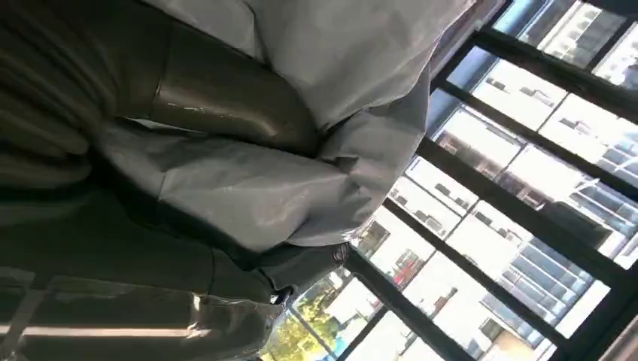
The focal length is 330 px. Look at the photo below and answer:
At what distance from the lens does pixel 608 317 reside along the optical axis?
196.0cm

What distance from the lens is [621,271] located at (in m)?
2.058

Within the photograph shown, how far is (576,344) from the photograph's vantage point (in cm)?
198.5
